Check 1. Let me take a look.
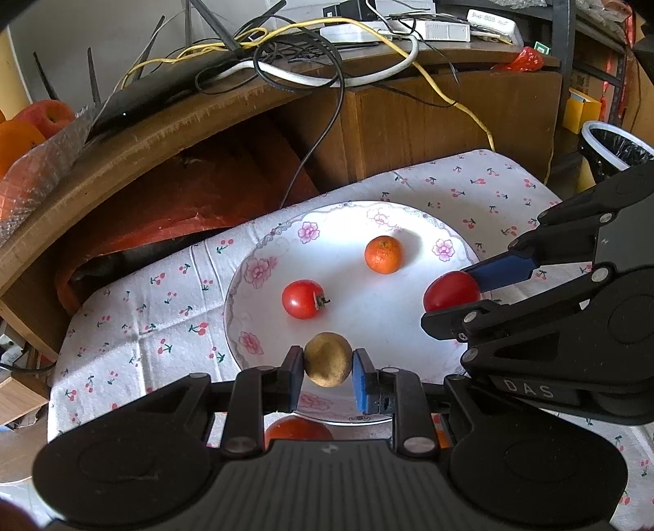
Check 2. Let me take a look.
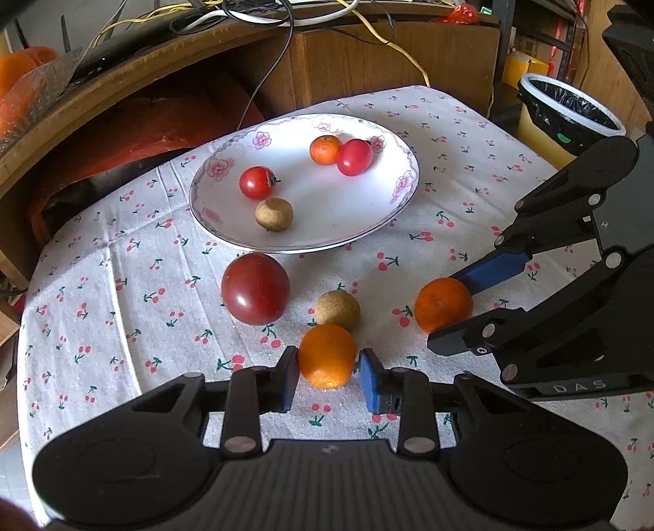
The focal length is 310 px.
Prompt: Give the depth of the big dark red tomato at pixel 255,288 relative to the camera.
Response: 16.3 cm.

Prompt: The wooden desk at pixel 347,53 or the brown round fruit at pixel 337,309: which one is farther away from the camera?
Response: The wooden desk.

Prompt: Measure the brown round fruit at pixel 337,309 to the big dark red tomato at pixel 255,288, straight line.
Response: 4.7 cm.

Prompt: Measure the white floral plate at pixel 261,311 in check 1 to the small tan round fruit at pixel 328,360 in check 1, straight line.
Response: 8.9 cm.

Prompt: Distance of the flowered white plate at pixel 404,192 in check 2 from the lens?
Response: 20.7 cm.

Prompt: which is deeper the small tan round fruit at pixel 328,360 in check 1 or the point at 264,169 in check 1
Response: The point at 264,169 in check 1.

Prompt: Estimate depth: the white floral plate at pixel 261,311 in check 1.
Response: 22.2 cm.

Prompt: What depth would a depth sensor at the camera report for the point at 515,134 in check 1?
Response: 36.4 cm.

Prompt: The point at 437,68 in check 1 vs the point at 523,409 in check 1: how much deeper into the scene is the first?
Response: 19.5 cm.

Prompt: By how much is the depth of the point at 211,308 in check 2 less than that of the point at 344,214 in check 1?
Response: 6.4 cm.

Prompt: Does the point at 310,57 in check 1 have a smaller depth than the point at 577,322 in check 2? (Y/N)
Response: N.

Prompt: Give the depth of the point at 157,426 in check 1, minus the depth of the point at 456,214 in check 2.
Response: -17.1 cm.

